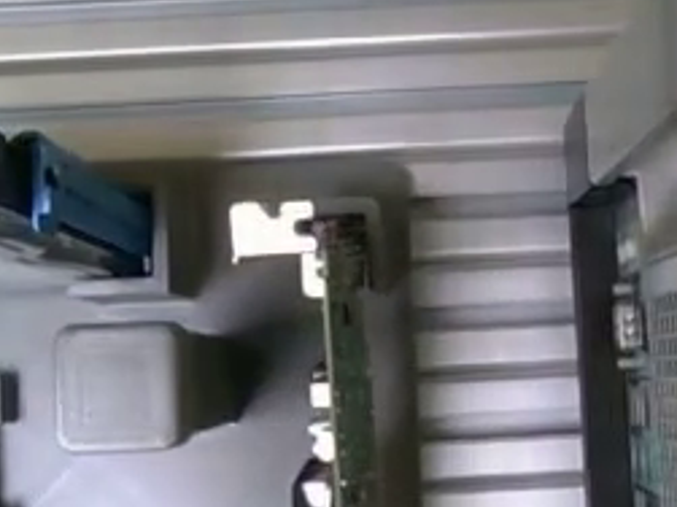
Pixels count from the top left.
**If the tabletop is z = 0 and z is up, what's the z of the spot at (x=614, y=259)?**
2.1 centimetres

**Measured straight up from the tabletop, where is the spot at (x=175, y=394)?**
14.6 centimetres

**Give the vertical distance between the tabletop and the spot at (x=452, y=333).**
0.0 centimetres

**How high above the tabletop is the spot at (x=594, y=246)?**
1.7 centimetres

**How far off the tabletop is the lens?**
38.5 centimetres

